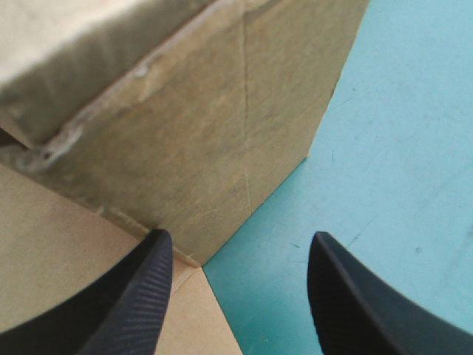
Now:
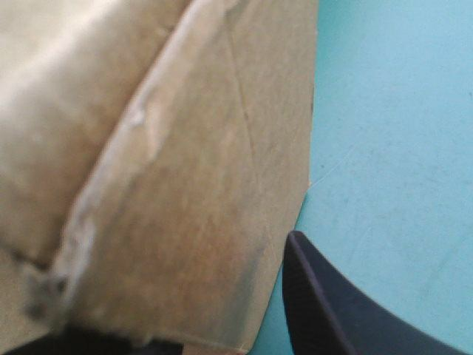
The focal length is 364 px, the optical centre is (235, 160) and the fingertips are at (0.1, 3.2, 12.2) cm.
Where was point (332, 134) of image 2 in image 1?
[367, 62]
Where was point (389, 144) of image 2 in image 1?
[417, 80]
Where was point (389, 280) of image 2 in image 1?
[395, 192]
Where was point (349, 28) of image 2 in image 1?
out of view
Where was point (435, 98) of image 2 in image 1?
[468, 46]
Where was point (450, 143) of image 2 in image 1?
[472, 89]
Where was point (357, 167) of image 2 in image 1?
[385, 95]
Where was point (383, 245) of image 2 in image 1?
[395, 164]
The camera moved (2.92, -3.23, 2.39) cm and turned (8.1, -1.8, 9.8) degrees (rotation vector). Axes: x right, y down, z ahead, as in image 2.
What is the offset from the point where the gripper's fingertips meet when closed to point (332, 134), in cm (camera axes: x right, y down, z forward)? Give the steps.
Match in image 1: (367, 62)
Lens distortion: small
Without the rotation = (367, 62) rotated by (-8.1, 1.8, -9.8) degrees = (362, 93)
Parallax in y = 93 - 134 = -41 px
Pixels from centre = 93 - 160 = -67 px
Depth = (focal length · move down - pixels from centre · move ahead) / parallax = (364 · (-3.23) - (-67) · 2.39) / (-41) = (-1175.72 - (-160.13)) / (-41) = -1015.59 / (-41) = 24.8 cm
Right of the camera = (x - centre x) · depth / focal length = (332 - 235) · 24.8 / 364 = 6.6 cm
Down from the camera = (y - centre y) · depth / focal length = (134 - 160) · 24.8 / 364 = -1.8 cm
From the fingertips = (right, down, depth) - fingertips = (6.6, -1.8, 24.8) - (0.1, 3.2, 12.2) = (6.5, -5.0, 12.6) cm
Between the fingers? no
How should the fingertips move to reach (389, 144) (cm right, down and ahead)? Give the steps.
Match in image 1: (417, 80)
Lens distortion: small
Without the rotation = (417, 80) rotated by (-8.1, 1.8, -9.8) degrees = (415, 101)
Parallax in y = 101 - 144 = -43 px
Pixels from centre = 101 - 160 = -59 px
Depth = (focal length · move down - pixels from centre · move ahead) / parallax = (364 · (-3.23) - (-59) · 2.39) / (-43) = (-1175.72 - (-141.01)) / (-43) = -1034.71 / (-43) = 24.1 cm
Right of the camera ≈ 10.1 cm
Down from the camera ≈ -1.0 cm
From the fingertips = (right, down, depth) - fingertips = (10.1, -1.0, 24.1) - (0.1, 3.2, 12.2) = (10.0, -4.2, 11.9) cm
Between the fingers? no
